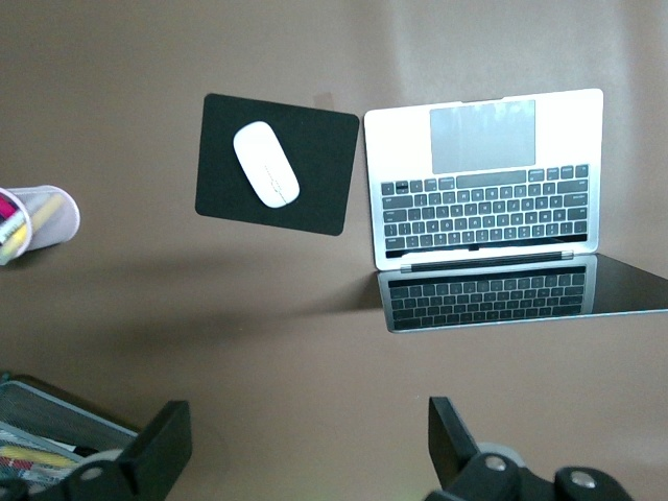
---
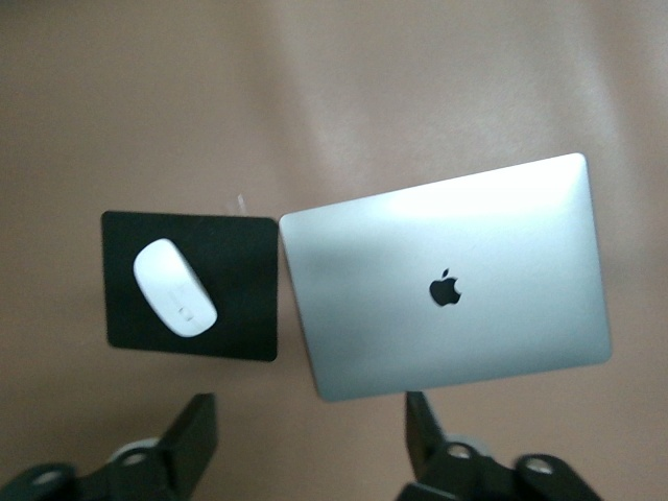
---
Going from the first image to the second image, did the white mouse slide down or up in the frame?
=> Down
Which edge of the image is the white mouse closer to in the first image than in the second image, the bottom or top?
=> Top
